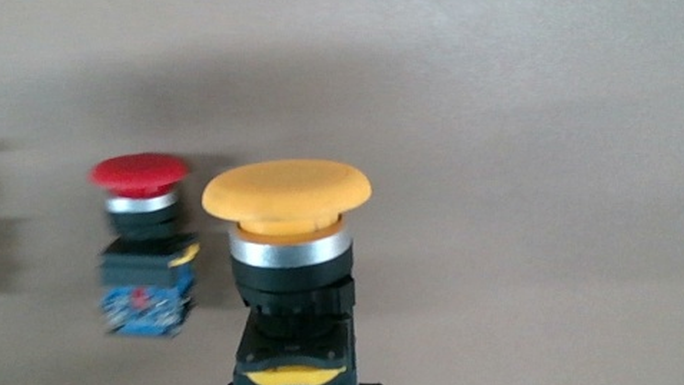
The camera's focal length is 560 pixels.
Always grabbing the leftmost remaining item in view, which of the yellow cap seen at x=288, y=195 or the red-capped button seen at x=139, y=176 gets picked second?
the yellow cap
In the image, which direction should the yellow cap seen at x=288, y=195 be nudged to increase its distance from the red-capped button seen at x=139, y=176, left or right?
right
